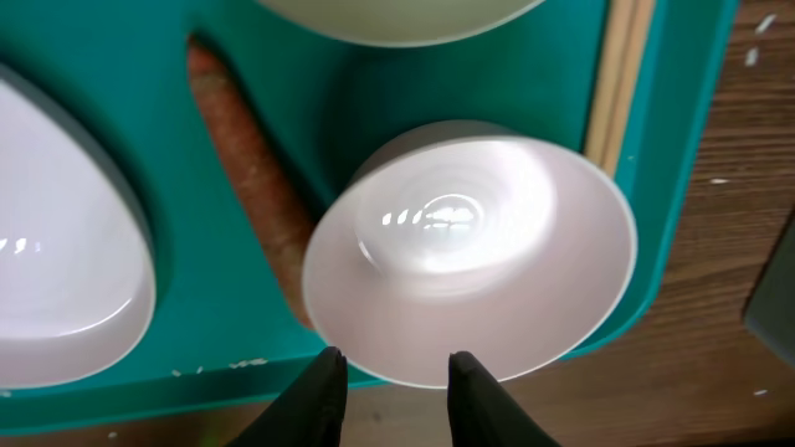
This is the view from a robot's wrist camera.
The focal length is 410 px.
Prompt: wrist camera vertical offset from the tool axis to the teal tray at pixel (340,93)
(a) down by 1.9 inches
(b) up by 1.9 inches
Response: b

Prompt: How far is the teal tray at pixel (340,93) displaced sideways from the gripper fingers?
(a) right by 0.8 inches
(b) left by 0.8 inches
Response: b

Prompt: I need the approach-axis distance from the fingertips to the teal tray at pixel (340,93).
(a) 2.0 inches
(b) 3.5 inches
(c) 0.6 inches
(d) 1.1 inches
Response: b

